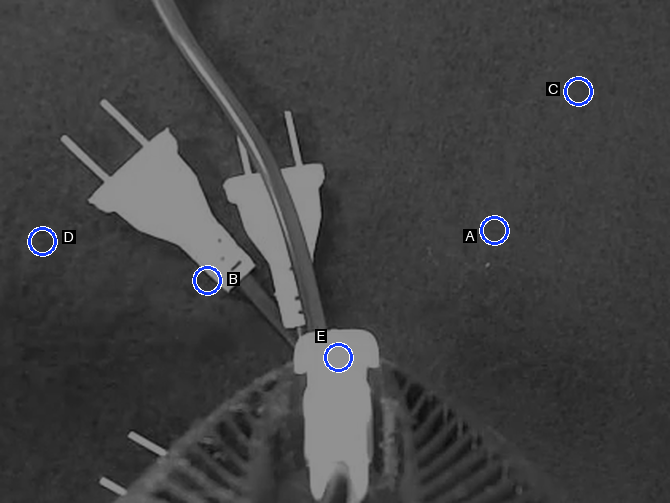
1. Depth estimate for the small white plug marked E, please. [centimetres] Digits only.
12.5
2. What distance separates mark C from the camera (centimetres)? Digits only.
19.2
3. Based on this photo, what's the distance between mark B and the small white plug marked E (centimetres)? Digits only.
6.7
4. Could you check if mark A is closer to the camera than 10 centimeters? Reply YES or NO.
NO
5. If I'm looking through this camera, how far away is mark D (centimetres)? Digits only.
18.3
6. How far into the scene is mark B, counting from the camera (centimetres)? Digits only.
18.3
